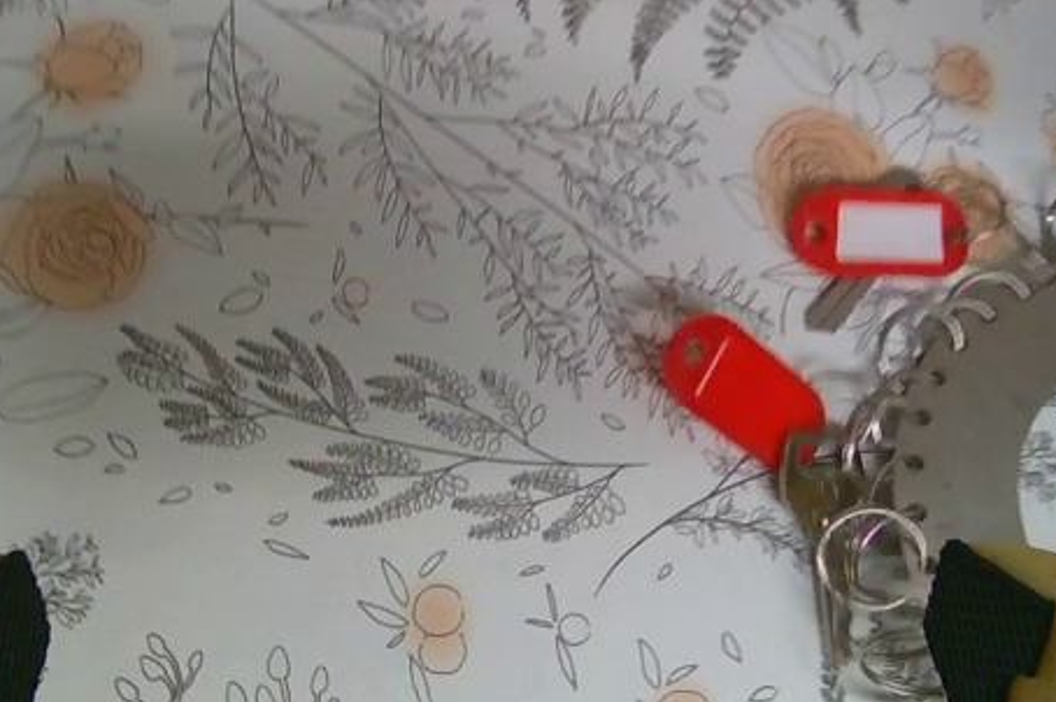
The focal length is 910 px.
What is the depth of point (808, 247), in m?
0.220
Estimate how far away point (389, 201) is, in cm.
20.0
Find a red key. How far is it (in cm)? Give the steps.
Location: (738, 389)
Endpoints: (673, 336), (795, 433)
Apparent span = sqrt((795 - 673)^2 + (433 - 336)^2) = 156 px
Actual span: about 3.6 cm
Depth = focal length * actual span / apparent span = 910 * 3.6 / 156 = 21.0 cm
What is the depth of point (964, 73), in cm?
24.6
